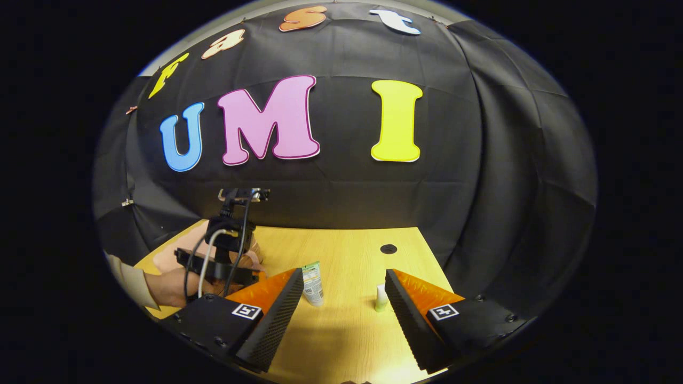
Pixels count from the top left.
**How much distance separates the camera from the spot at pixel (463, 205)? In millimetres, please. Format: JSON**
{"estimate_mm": 585}

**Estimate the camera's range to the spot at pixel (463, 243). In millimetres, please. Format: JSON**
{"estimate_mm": 611}

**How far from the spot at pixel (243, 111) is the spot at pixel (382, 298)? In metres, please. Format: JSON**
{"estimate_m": 0.695}

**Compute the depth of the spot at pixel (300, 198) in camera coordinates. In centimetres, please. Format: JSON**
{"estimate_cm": 58.6}

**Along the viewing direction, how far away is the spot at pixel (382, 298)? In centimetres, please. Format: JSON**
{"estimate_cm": 26.6}

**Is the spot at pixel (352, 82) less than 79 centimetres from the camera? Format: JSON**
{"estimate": true}

